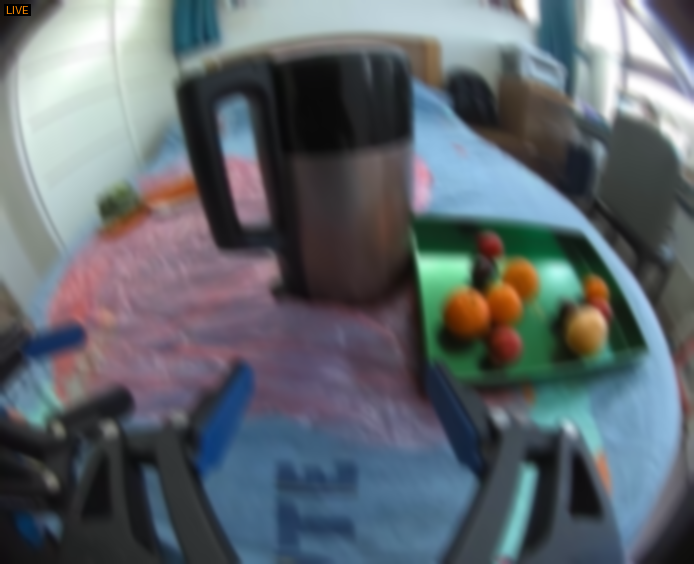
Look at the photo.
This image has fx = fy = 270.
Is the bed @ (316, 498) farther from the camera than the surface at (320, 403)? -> no
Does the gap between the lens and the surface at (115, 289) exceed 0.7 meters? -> no
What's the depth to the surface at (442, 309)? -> 0.256 meters
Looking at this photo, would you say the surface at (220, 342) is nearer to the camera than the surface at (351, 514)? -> no
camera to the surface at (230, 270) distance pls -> 0.318 meters
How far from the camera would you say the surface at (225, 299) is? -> 0.281 meters
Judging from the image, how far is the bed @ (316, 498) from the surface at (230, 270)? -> 0.271 meters
